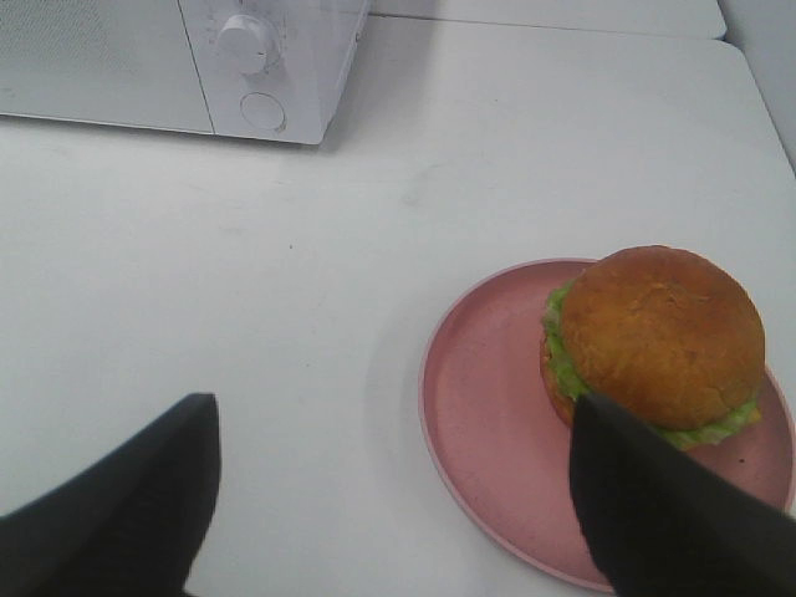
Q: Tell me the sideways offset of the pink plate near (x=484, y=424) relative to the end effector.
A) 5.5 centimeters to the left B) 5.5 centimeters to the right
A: B
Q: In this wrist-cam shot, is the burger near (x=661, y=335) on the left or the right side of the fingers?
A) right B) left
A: A
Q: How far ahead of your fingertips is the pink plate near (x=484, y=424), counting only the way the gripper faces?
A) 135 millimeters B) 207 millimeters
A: B
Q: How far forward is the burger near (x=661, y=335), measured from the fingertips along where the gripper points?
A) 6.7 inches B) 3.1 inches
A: A
